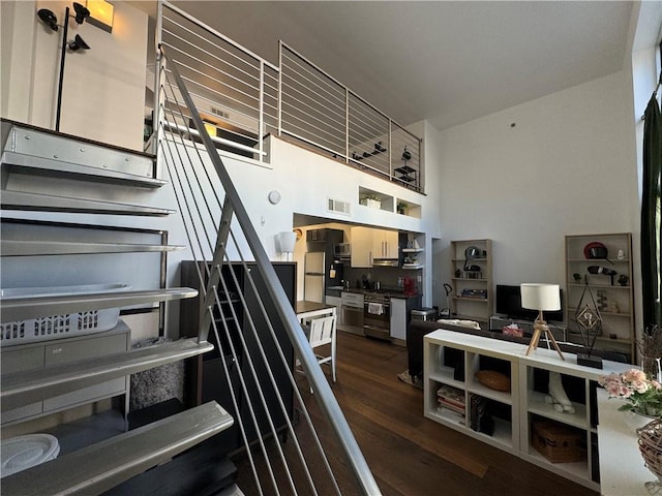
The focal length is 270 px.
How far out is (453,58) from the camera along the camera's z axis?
376cm

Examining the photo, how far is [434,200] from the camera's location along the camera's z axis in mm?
5738

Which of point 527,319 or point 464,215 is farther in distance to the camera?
point 464,215

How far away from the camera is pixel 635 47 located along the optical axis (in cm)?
310

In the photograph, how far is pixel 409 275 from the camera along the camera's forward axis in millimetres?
5461

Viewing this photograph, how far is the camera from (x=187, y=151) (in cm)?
220

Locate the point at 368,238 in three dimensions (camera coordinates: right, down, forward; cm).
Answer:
(82, -21, 579)

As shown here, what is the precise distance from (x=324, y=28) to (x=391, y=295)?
4194mm

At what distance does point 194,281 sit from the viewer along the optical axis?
2006 mm

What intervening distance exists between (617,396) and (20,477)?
7.59 ft

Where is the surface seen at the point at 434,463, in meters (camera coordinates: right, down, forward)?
(0.76, 1.58, 1.96)

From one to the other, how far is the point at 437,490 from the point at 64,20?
14.6 ft

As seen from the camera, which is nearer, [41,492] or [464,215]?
[41,492]

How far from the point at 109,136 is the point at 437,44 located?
12.9 ft

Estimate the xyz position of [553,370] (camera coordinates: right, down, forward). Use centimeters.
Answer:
(162, 89, 194)

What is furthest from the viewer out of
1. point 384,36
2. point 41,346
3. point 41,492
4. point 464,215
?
point 464,215

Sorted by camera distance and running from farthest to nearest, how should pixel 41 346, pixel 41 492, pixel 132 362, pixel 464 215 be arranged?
1. pixel 464 215
2. pixel 41 346
3. pixel 132 362
4. pixel 41 492

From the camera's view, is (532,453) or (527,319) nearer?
(532,453)

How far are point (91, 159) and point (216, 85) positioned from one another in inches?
132

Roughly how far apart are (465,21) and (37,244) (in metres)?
4.36

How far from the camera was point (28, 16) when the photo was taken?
6.60 feet

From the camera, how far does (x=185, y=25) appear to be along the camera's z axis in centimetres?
331

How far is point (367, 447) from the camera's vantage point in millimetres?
2111
